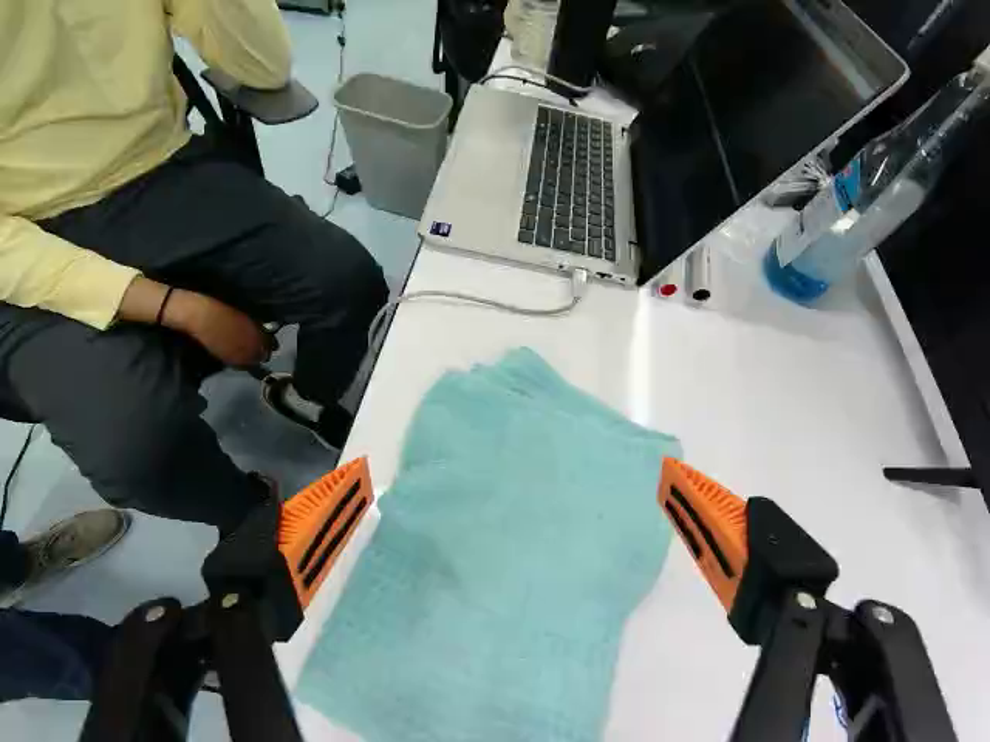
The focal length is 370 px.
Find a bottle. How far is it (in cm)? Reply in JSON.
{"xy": [888, 178], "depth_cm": 31.3}
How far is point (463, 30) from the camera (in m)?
1.073
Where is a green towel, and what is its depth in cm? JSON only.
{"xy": [511, 560], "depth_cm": 21.3}
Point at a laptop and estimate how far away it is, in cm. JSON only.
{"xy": [548, 186], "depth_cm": 41.7}
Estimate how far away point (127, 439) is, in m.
0.432
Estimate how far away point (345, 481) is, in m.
0.157
